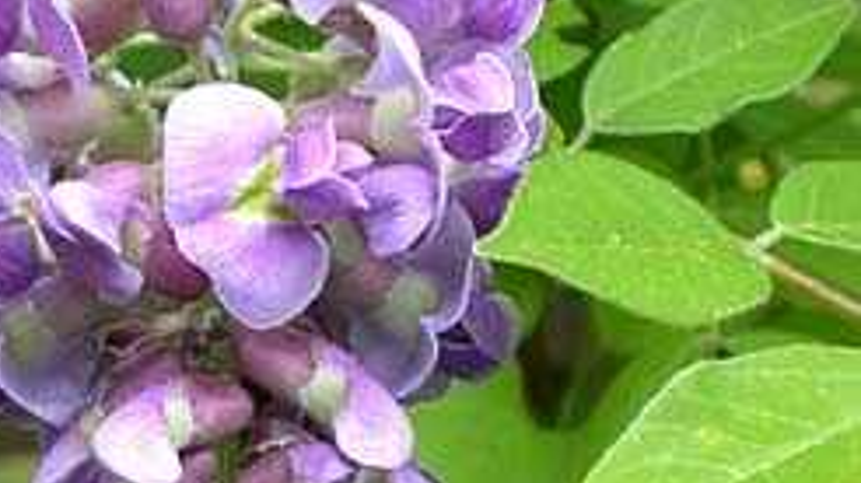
How far does the drooping flower spike at (225, 365) lie from the point of view of this shot?
[1] 406 millimeters
[2] 280 millimeters
1
